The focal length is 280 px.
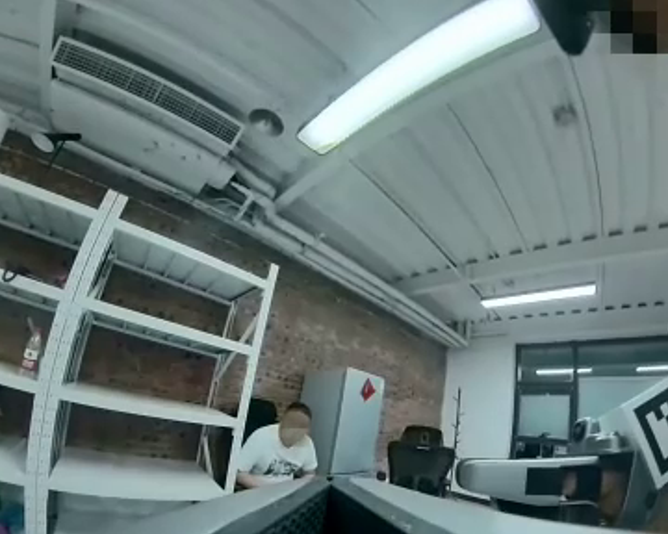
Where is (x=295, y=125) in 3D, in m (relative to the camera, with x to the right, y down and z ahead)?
(-0.249, -0.983, 1.921)

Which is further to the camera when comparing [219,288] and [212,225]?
[212,225]

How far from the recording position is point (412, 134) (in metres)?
1.853

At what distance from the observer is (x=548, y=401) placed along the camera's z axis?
3329 millimetres

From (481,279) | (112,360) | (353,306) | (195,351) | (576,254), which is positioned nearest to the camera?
(112,360)

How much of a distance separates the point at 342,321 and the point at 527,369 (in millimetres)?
3257

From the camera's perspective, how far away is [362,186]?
2.358 metres

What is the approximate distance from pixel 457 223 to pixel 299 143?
59.23 inches

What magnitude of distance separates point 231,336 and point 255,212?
104.5 cm

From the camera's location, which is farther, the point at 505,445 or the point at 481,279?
the point at 505,445

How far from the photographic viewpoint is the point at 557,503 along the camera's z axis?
0.384 feet

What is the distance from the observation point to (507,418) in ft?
11.377

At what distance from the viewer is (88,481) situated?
30.33 inches

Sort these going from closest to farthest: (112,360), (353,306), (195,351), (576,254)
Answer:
(112,360)
(195,351)
(576,254)
(353,306)

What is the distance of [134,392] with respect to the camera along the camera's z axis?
150.7cm

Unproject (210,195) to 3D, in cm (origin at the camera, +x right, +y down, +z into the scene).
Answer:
(-99.2, -61.8, 224.2)

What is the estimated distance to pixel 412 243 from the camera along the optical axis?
2.917 meters

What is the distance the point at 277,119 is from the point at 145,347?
5.422ft

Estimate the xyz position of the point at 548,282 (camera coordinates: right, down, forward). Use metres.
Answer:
(2.599, 0.057, 3.006)

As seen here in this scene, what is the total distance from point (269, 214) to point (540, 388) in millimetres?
4483

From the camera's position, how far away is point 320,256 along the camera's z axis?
264.5 centimetres

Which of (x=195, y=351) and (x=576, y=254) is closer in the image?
(x=195, y=351)

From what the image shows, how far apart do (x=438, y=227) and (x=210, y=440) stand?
2.688 metres
